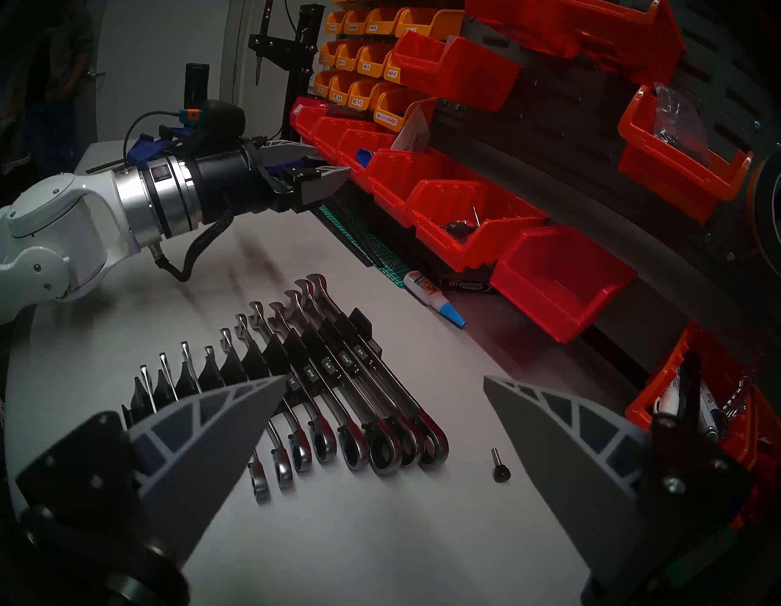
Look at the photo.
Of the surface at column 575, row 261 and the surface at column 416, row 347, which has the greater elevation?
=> surface at column 575, row 261
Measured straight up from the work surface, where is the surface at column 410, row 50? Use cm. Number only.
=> 28.9
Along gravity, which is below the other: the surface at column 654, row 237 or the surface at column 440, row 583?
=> surface at column 440, row 583
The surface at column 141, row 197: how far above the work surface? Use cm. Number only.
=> 12.1
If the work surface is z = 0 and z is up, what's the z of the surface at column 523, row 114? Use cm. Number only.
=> 26.0
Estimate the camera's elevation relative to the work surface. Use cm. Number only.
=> 24.5
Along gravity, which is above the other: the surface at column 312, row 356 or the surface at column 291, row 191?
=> surface at column 291, row 191
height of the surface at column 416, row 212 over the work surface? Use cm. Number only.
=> 11.6
